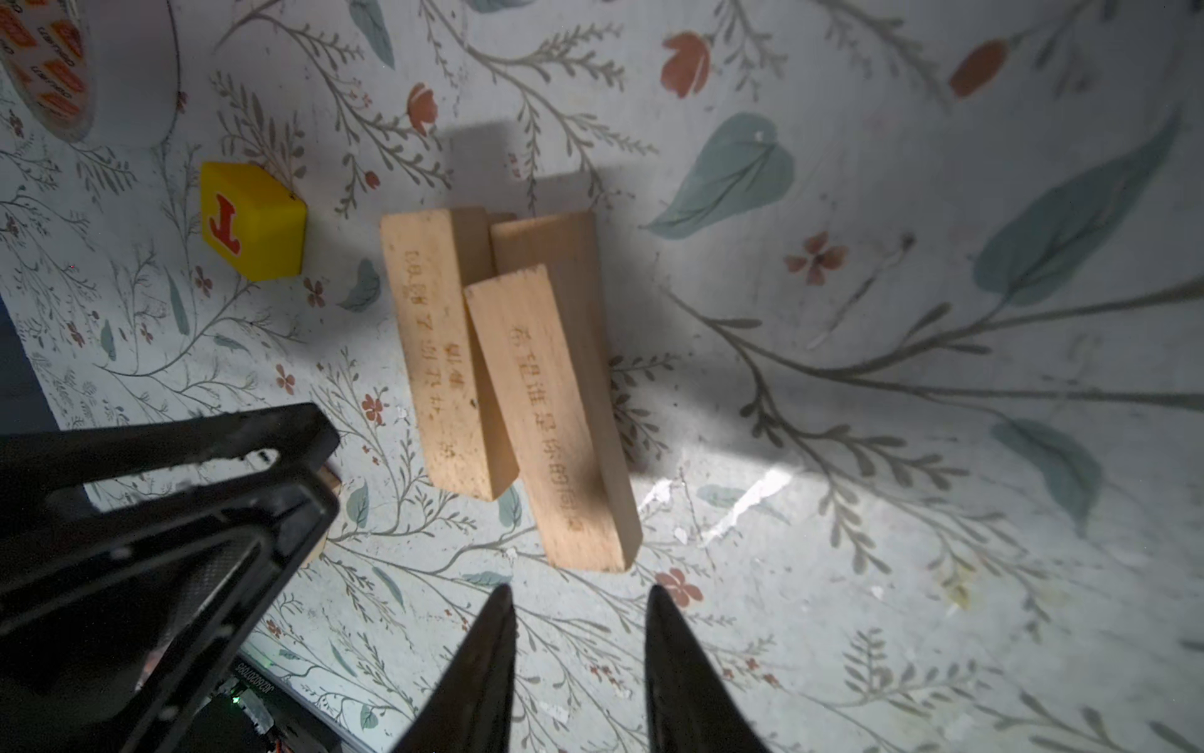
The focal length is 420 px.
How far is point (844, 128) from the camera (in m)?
0.09
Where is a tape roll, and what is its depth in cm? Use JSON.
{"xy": [89, 53], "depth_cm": 14.6}
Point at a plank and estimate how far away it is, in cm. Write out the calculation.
Pixel: (436, 244)
Opposite edges: (432, 210), (468, 495)
Apparent size = sqrt((468 - 432)^2 + (495 - 210)^2) = 287 px
Real size: about 7.4 cm
Distance from the camera = focal length * real size / apparent size = 420 * 7.4 / 287 = 10.8 cm
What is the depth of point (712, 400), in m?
0.11
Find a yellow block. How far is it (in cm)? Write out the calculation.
Pixel: (253, 215)
Opposite edges: (248, 279), (255, 165)
Apparent size = sqrt((255 - 248)^2 + (279 - 165)^2) = 114 px
Real size: about 4.0 cm
Distance from the camera = focal length * real size / apparent size = 420 * 4.0 / 114 = 14.7 cm
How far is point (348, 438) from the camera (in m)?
0.19
